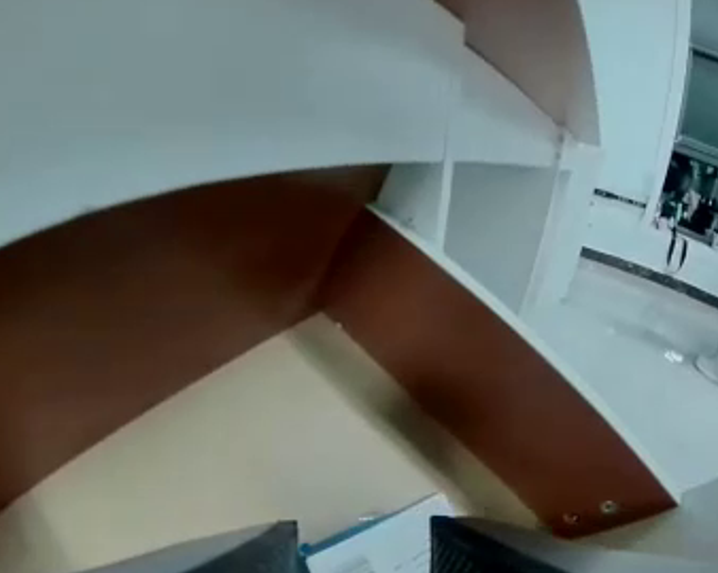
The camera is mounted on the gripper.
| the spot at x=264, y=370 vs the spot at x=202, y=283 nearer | the spot at x=202, y=283 |
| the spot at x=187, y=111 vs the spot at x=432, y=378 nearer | the spot at x=187, y=111 |
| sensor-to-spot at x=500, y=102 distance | 25.8 cm |
